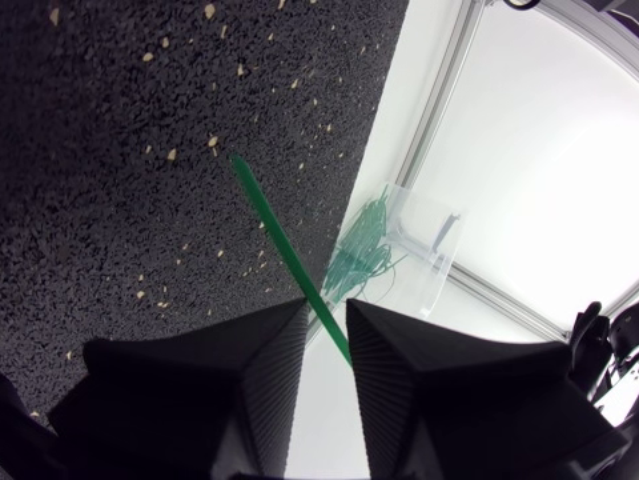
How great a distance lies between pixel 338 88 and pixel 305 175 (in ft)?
0.228

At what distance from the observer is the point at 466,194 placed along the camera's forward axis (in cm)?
67.1

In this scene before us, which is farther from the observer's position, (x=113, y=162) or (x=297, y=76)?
(x=297, y=76)

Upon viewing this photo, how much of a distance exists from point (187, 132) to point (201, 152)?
0.047 ft

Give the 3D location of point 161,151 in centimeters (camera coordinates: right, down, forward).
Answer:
(-6.0, -3.2, 9.9)

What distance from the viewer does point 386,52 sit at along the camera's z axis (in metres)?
0.219

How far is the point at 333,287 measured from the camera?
527mm

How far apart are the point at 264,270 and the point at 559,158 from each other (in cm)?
63.2

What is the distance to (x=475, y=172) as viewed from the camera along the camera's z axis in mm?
625

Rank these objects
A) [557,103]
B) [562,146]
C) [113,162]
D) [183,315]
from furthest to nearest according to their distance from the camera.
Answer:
1. [562,146]
2. [557,103]
3. [183,315]
4. [113,162]

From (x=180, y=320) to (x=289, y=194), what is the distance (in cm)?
11.7

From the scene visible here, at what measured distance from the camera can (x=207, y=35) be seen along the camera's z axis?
0.274 ft

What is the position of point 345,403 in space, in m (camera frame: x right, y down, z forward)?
(0.051, 0.341, 0.565)

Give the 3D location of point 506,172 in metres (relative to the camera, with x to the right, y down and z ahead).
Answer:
(0.421, -0.148, 0.578)

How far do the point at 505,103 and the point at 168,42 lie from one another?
0.638 metres

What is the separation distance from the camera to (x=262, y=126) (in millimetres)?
146

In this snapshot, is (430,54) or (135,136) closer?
(135,136)

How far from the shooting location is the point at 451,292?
2.611ft

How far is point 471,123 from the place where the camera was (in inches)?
22.13

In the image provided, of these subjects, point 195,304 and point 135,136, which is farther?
point 195,304

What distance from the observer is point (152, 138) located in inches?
3.62

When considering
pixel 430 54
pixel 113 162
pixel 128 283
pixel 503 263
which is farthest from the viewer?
pixel 503 263

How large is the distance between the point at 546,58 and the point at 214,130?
62.3 cm
